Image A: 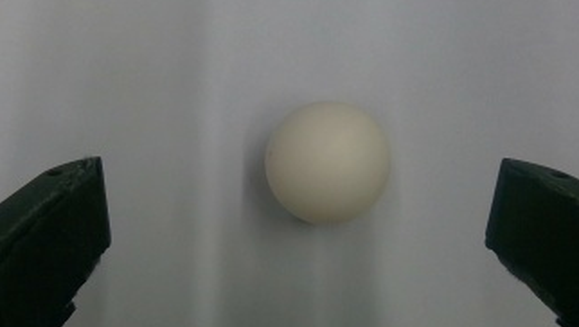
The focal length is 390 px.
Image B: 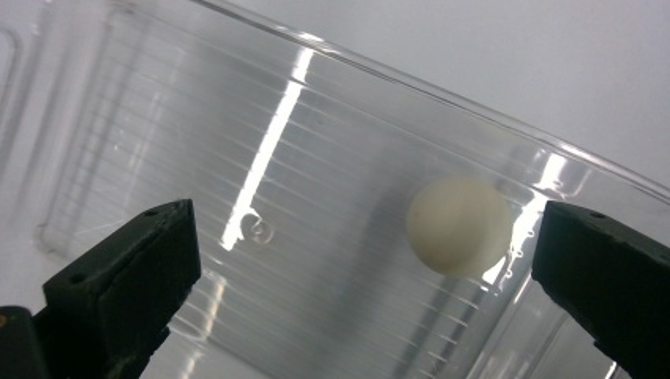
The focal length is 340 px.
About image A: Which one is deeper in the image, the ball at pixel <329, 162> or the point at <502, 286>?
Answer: the point at <502, 286>
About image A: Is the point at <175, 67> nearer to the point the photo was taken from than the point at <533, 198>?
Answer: nope
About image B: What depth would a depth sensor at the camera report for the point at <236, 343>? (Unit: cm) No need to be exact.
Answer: approximately 19 centimeters
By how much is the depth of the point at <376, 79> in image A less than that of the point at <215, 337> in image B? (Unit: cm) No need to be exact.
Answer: 4 centimeters
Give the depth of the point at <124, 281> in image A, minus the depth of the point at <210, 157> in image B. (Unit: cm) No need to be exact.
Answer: -4 centimeters
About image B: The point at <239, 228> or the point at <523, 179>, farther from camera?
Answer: the point at <239, 228>
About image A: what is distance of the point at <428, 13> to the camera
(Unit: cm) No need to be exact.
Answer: approximately 16 centimeters
